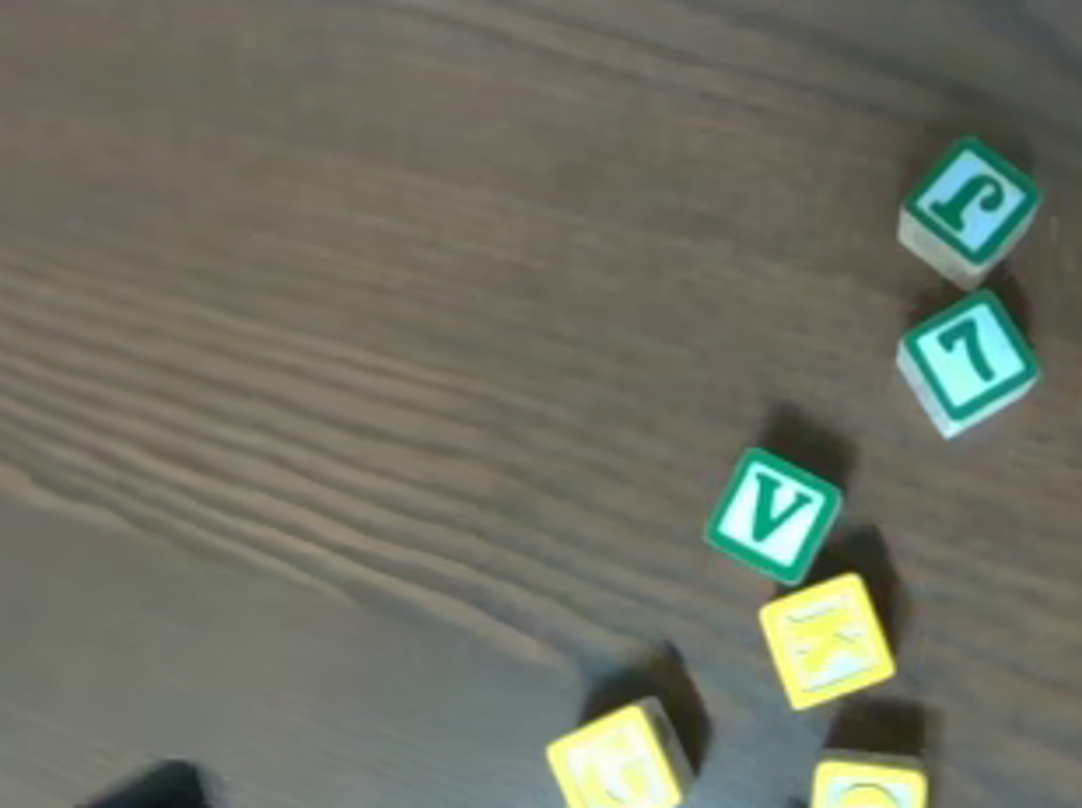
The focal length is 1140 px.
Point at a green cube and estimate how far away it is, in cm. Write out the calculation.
Location: (775, 512)
Opposite edges: (748, 565), (797, 468)
Span in the image = sqrt((797 - 748)^2 + (565 - 468)^2) = 109 px
Actual span ≈ 3.1 cm
Distance from the camera = focal length * actual span / span in the image = 1140 * 3.1 / 109 = 32.4 cm
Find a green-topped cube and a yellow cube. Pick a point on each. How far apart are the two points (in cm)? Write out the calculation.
Green-topped cube: at (968, 369), depth ≈ 32.2 cm
Yellow cube: at (821, 620), depth ≈ 31.6 cm
Difference across the image ≈ 8.2 cm
Depth difference = 32.2 - 31.6 = 0.6 cm
Total distance = sqrt(difference across the image^2 + depth difference^2) = sqrt(8.2^2 + 0.6^2) = 8.2 cm
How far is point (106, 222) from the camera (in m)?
0.40
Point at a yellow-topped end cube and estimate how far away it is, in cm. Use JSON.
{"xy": [866, 792], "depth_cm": 30.8}
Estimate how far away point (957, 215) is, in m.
0.33
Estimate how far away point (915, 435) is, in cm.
35.1
